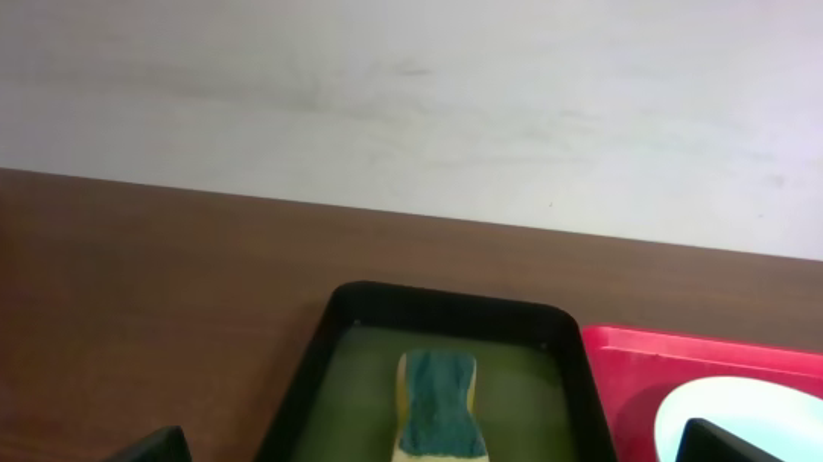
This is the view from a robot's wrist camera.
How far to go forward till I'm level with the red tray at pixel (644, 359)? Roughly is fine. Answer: 27 centimetres
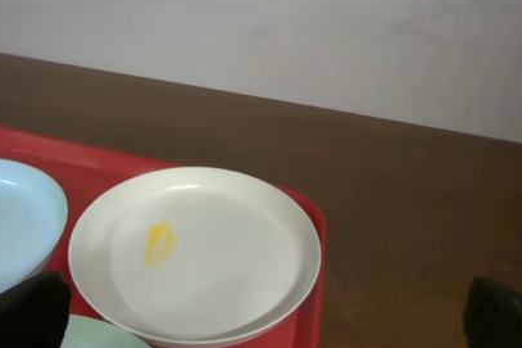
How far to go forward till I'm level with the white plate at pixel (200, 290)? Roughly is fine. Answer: 16 centimetres
